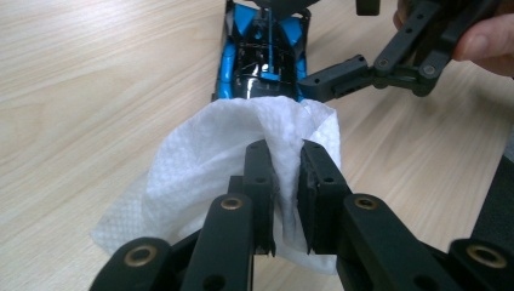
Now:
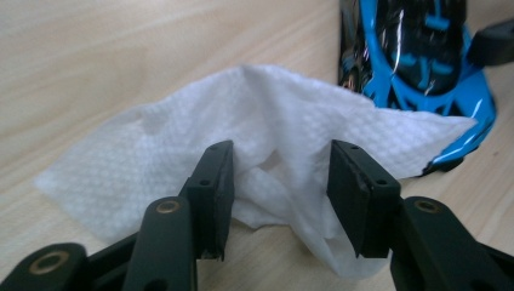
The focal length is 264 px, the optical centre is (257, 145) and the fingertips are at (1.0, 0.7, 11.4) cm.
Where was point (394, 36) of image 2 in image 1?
[244, 85]
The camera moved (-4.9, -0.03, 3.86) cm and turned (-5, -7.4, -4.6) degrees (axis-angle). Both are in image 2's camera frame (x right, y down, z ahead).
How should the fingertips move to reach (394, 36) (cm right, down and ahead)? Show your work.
In image 1: (244, 85)
Lens distortion: small
With the camera's turn undone = (244, 85) rotated by (5, 7.4, 4.6) degrees = (284, 60)
Parallax in x = 284 − 394 = -110 px
Pixels from centre = 284 − 257 = 27 px
Depth = (focal length × move right − pixels from centre × move ahead) / parallax = (264 × (-4.9) − 27 × 3.86) / (-110) = (-1293.6 − 104.22) / (-110) = -1397.82 / (-110) = 12.7 cm
Right of the camera = (x − centre x) × depth / focal length = (394 − 257) × 12.7 / 264 = 6.6 cm
Down from the camera = (y − centre y) × depth / focal length = (36 − 145) × 12.7 / 264 = -5.2 cm
From the fingertips = (right, down, depth) − fingertips = (6.6, -5.2, 12.7) − (1.0, 0.7, 11.4) = (5.6, -5.9, 1.3) cm
Would the fingertips close on that exact spot? no
